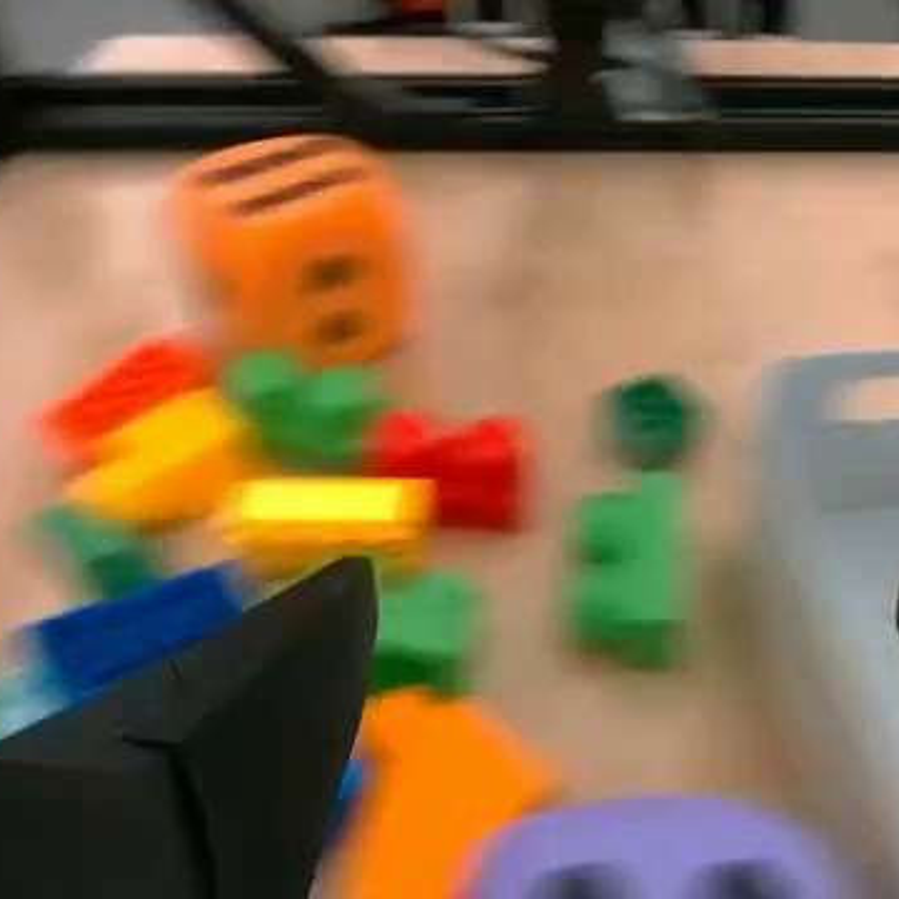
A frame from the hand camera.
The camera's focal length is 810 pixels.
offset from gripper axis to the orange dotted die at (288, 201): left: 13 centimeters, then up: 4 centimeters
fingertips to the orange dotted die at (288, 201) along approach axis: 25 centimeters
